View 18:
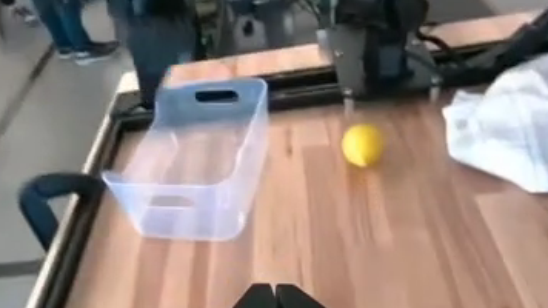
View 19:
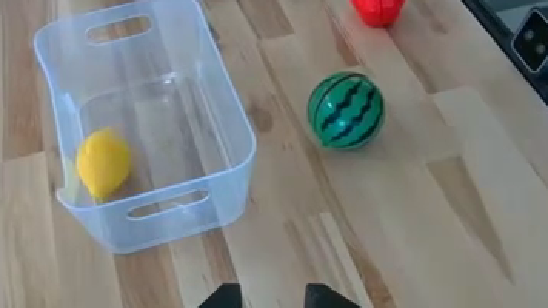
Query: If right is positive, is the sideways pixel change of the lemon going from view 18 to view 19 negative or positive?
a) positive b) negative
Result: b)
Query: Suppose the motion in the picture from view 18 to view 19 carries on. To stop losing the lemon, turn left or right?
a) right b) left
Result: b)
